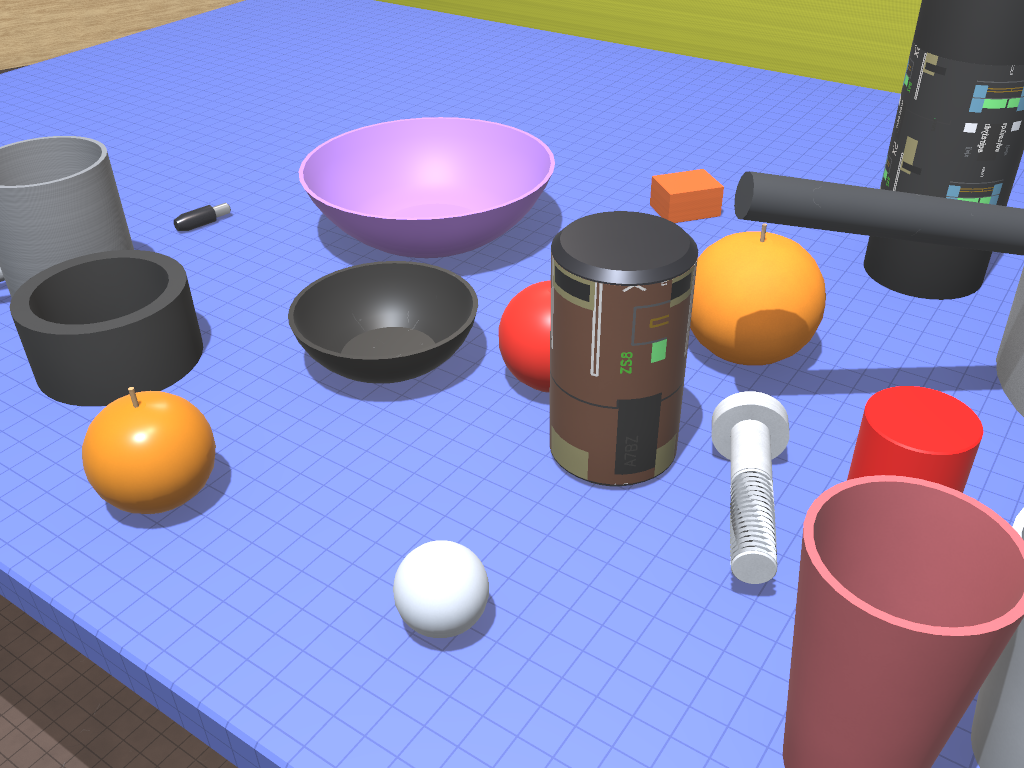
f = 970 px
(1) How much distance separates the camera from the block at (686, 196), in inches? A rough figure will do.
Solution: roughly 28 inches
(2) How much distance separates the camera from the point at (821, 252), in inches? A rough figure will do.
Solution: roughly 27 inches
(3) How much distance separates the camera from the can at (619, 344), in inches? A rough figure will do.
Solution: roughly 17 inches
